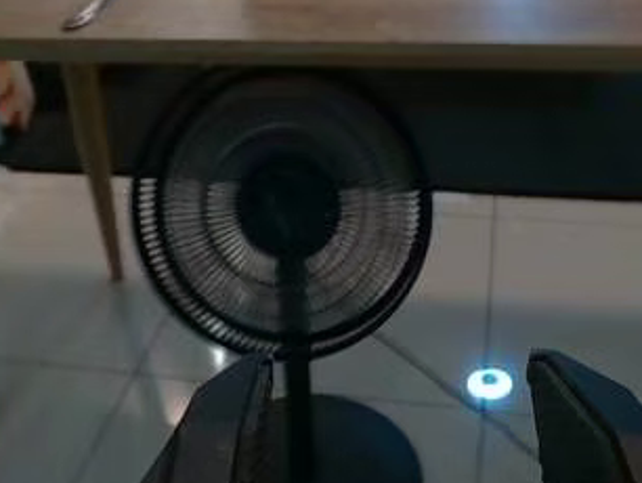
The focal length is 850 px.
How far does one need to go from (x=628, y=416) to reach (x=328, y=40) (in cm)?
51.7

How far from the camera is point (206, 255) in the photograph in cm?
89.1

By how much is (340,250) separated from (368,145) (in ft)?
0.359

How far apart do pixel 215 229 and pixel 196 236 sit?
2.1 cm

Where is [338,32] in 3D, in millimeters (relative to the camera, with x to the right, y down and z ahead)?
(12, -143, 591)

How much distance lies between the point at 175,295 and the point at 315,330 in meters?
0.150

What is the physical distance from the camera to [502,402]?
1.212 meters

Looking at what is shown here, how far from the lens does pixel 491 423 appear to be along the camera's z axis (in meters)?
1.177

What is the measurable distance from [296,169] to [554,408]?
78.1cm

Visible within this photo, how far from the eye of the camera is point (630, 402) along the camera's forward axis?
91mm

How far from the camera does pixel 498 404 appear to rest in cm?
120.9

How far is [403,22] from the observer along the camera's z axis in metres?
0.602

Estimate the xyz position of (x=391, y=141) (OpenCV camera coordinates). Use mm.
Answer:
(69, -98, 846)

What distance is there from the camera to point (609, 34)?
566mm

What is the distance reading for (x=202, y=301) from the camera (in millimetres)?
883

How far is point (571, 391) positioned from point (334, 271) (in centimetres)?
77.8

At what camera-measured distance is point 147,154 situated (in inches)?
34.32

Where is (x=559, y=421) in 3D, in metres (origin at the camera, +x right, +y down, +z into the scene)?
(0.026, 0.020, 0.094)
